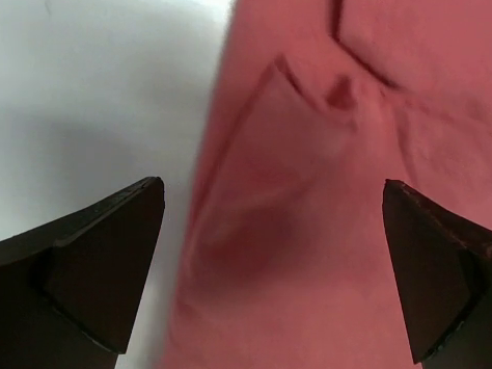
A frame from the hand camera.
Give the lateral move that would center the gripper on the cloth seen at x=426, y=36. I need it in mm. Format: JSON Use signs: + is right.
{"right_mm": 70}

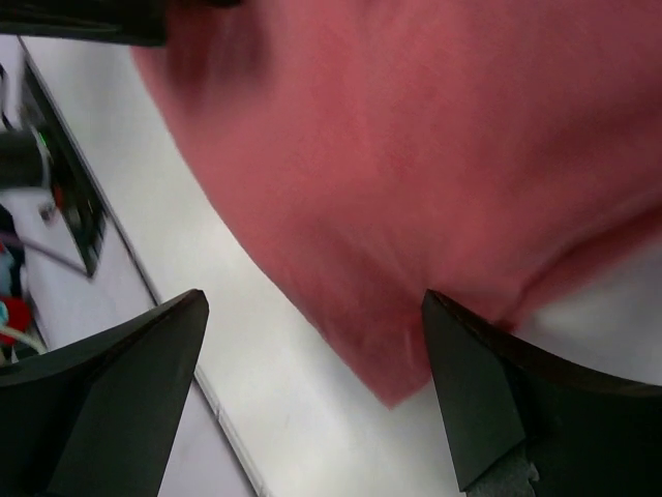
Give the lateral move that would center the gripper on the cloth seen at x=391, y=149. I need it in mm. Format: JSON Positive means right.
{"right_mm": 29}

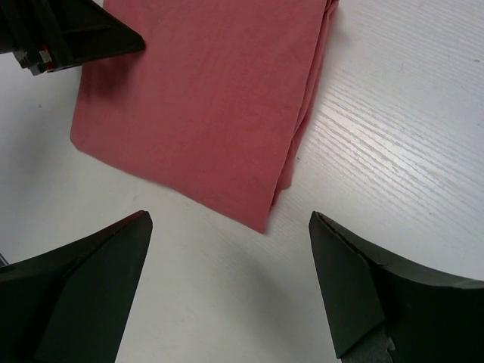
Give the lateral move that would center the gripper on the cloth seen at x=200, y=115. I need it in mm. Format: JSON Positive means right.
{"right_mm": -35}

